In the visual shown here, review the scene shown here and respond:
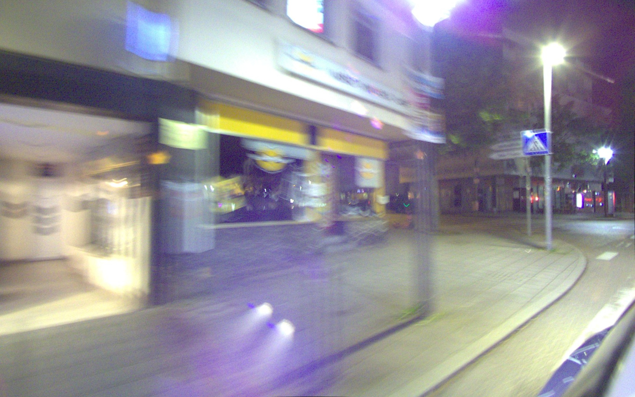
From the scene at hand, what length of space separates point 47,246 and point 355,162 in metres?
9.08

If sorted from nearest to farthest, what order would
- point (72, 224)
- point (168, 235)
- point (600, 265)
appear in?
1. point (168, 235)
2. point (600, 265)
3. point (72, 224)

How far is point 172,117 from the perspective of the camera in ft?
15.3

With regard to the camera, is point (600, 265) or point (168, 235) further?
point (600, 265)

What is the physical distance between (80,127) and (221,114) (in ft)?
7.62

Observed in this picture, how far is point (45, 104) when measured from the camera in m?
3.79

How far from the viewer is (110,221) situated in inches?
227

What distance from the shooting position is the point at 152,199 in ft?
14.9

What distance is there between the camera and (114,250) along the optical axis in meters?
5.44

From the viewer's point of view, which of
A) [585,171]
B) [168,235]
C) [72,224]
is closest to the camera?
[168,235]

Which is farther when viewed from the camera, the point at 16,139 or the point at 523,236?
the point at 523,236

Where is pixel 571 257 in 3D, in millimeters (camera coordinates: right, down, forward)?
(5953, 1385, 7564)

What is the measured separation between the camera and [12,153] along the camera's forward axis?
727cm

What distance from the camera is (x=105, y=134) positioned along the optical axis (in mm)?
5454

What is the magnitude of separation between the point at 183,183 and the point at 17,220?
6325 millimetres

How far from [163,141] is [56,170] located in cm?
506

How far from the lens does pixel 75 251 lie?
9.20 m

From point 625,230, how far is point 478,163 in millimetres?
12139

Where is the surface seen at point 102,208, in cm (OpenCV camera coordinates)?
(-360, 23, 561)

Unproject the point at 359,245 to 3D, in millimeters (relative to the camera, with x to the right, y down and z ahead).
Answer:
(1298, 1372, 9277)

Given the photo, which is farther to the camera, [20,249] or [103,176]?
[20,249]

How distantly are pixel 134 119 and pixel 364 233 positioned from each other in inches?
262

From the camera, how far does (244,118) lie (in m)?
6.79
